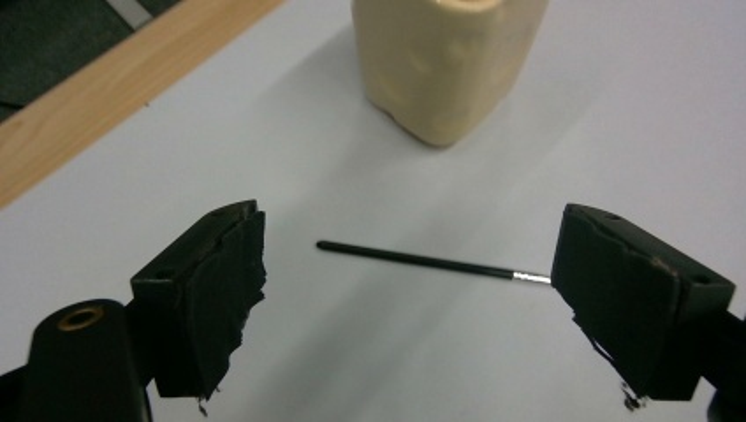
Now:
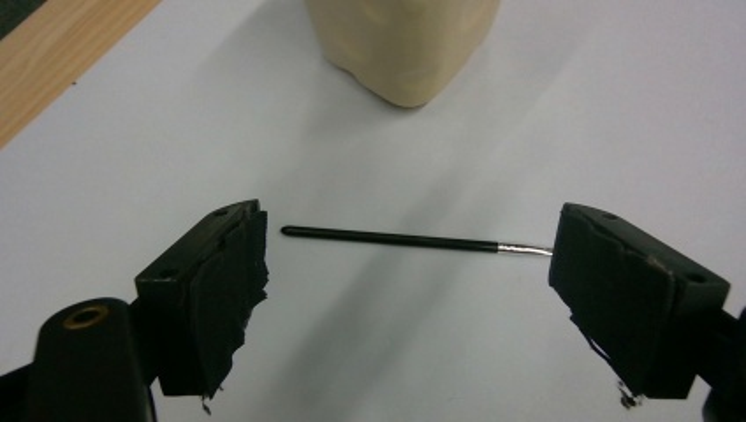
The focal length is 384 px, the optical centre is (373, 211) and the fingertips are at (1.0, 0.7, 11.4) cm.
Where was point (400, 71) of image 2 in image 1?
[433, 112]
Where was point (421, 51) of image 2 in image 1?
[455, 97]
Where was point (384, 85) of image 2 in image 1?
[418, 124]
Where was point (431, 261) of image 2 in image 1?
[447, 282]
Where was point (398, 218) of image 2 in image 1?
[419, 242]
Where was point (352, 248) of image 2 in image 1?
[375, 265]
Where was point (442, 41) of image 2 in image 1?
[473, 90]
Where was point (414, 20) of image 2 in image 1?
[451, 71]
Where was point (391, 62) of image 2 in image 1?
[428, 105]
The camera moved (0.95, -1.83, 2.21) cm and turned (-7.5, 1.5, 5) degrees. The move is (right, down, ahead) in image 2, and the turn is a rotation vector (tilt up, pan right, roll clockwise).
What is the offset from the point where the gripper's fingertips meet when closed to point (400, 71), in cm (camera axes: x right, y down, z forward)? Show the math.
In image 1: (433, 112)
Lens distortion: small
With the camera's turn undone = (433, 112) rotated by (7.5, -1.5, -5) degrees = (414, 52)
Shift in y = 52 - 71 = -19 px
Pixels from centre = 52 - 211 = -159 px
Depth = (focal length · move down - pixels from centre · move ahead) / shift = (384 · (-1.83) - (-159) · 2.21) / (-19) = (-702.72 - (-351.39)) / (-19) = -351.33 / (-19) = 18.5 cm
Right of the camera = (x - centre x) · depth / focal length = (400 - 373) · 18.5 / 384 = 1.3 cm
Down from the camera = (y - centre y) · depth / focal length = (71 - 211) · 18.5 / 384 = -6.7 cm
From the fingertips = (right, down, depth) - fingertips = (1.3, -6.7, 18.5) - (1.0, 0.7, 11.4) = (0.3, -7.4, 7.1) cm
Between the fingers? no
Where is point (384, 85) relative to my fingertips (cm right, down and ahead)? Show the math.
In image 1: (418, 124)
Lens distortion: small
With the camera's turn undone = (418, 124) rotated by (7.5, -1.5, -5) degrees = (399, 66)
Shift in y = 66 - 85 = -19 px
Pixels from centre = 66 - 211 = -145 px
Depth = (focal length · move down - pixels from centre · move ahead) / shift = (384 · (-1.83) - (-145) · 2.21) / (-19) = (-702.72 - (-320.45)) / (-19) = -382.27 / (-19) = 20.1 cm
Right of the camera = (x - centre x) · depth / focal length = (384 - 373) · 20.1 / 384 = 0.6 cm
Down from the camera = (y - centre y) · depth / focal length = (85 - 211) · 20.1 / 384 = -6.6 cm
From the fingertips = (right, down, depth) - fingertips = (0.6, -6.6, 20.1) - (1.0, 0.7, 11.4) = (-0.4, -7.3, 8.7) cm
Between the fingers? no
